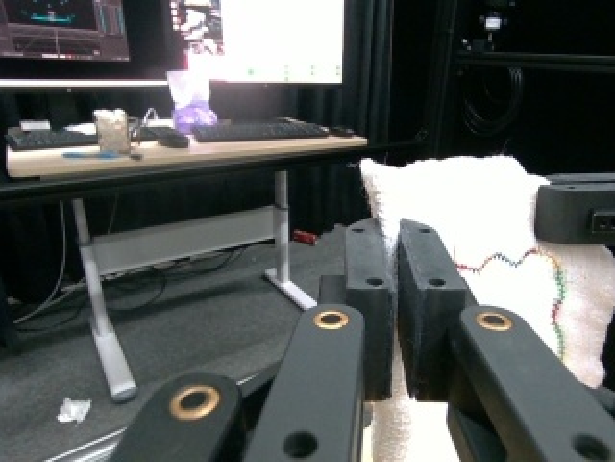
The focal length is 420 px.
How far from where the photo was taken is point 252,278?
2013 millimetres

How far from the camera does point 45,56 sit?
125.6 centimetres

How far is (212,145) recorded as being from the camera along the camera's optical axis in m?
1.242

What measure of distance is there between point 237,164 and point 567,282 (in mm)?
968

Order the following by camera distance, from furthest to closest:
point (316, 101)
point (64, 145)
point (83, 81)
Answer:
1. point (316, 101)
2. point (83, 81)
3. point (64, 145)

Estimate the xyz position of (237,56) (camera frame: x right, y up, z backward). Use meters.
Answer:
(-0.237, 0.595, -1.452)

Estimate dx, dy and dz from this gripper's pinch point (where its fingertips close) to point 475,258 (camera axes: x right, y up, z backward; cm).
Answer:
(4.3, -0.3, -3.9)

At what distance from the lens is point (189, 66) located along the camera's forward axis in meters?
1.383

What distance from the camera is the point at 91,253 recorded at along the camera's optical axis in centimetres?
146.1

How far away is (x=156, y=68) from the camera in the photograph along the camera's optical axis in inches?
55.20

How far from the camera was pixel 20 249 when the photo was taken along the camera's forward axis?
166.9 centimetres

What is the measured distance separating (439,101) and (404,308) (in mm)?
1410

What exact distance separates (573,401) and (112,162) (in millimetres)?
1114

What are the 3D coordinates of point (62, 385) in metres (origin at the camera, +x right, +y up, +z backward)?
(-0.762, -0.485, -1.373)

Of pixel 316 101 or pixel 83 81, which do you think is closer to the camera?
pixel 83 81

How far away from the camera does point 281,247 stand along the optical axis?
6.206 feet

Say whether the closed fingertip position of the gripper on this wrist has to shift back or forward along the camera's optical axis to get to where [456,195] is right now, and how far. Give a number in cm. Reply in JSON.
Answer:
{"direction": "forward", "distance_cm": 3.6}

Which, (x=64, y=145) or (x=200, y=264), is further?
(x=200, y=264)

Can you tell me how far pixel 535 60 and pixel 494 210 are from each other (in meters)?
1.234

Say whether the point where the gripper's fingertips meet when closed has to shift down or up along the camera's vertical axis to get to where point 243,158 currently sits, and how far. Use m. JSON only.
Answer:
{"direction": "up", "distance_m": 0.197}

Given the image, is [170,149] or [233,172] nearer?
[233,172]

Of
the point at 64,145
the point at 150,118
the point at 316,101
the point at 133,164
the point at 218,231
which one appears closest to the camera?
the point at 133,164

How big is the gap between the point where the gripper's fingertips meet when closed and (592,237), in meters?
0.104

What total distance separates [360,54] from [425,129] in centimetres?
92.2

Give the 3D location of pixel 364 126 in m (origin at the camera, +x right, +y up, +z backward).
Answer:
(0.320, 0.587, -2.319)

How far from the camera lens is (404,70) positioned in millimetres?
1385

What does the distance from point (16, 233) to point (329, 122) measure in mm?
1439
